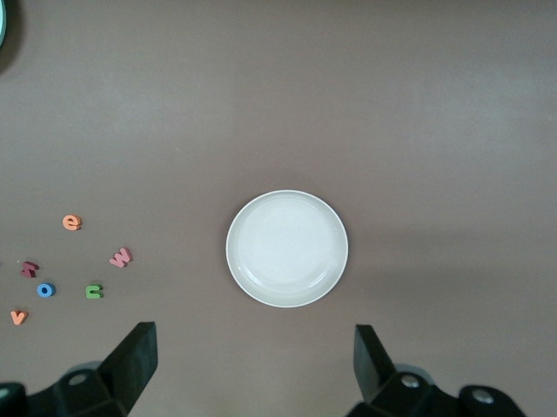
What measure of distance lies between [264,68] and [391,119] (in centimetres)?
21.8

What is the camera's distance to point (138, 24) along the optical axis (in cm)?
51.7

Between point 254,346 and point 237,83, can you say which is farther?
point 254,346

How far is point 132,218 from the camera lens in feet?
1.85

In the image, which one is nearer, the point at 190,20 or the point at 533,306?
the point at 190,20

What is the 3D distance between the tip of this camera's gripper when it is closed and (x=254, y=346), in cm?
47.7

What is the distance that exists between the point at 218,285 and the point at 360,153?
1.076ft

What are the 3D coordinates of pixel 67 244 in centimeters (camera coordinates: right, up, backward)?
(-36.5, -6.0, -57.2)

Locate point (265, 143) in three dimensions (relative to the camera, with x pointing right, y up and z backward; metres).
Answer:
(-0.024, 0.107, -0.545)

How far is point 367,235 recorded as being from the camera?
56.9 cm

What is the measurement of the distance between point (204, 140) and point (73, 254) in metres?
0.30

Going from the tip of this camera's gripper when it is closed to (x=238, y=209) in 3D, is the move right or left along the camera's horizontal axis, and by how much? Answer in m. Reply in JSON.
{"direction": "left", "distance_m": 0.059}

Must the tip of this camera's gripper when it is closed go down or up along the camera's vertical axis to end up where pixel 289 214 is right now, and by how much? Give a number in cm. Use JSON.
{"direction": "up", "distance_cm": 5.3}

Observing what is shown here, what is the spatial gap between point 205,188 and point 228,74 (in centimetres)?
18.6

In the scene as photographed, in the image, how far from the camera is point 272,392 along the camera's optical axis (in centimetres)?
61.6

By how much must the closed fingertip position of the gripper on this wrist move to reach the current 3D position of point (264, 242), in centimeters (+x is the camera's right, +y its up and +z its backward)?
(-1.7, 0.4, -40.3)

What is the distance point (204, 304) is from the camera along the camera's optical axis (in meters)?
0.59

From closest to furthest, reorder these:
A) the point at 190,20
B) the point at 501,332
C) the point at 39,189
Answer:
the point at 190,20, the point at 39,189, the point at 501,332

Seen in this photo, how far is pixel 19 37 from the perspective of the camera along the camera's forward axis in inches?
20.51

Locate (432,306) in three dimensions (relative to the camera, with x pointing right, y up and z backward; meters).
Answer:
(0.266, -0.170, -0.588)

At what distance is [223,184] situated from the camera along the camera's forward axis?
1.824 feet

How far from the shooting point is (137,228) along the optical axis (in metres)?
0.57

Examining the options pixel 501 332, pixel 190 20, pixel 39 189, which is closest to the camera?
pixel 190 20

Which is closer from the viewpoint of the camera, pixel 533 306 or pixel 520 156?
pixel 520 156

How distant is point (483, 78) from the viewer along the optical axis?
0.53 metres

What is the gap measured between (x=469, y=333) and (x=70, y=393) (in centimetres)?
66.0

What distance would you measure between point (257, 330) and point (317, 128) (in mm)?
365
